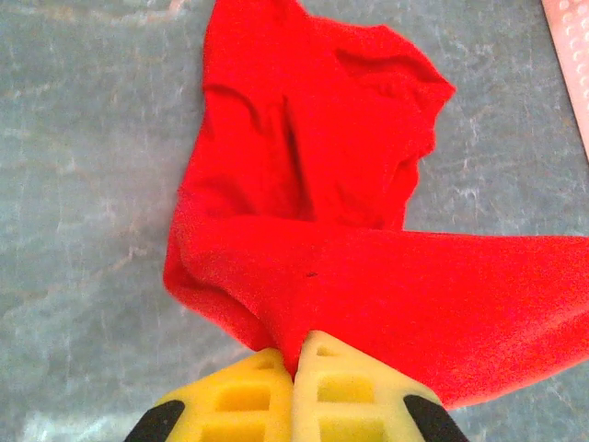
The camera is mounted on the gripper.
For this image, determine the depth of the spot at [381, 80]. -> Approximately 12.2 inches.
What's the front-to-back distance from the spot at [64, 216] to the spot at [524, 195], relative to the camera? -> Approximately 6.4 inches.
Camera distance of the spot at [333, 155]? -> Approximately 11.3 inches.
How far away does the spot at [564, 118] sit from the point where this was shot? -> Approximately 16.8 inches.
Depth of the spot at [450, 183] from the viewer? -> Approximately 13.9 inches.
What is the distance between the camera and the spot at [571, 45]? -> Approximately 16.0 inches.
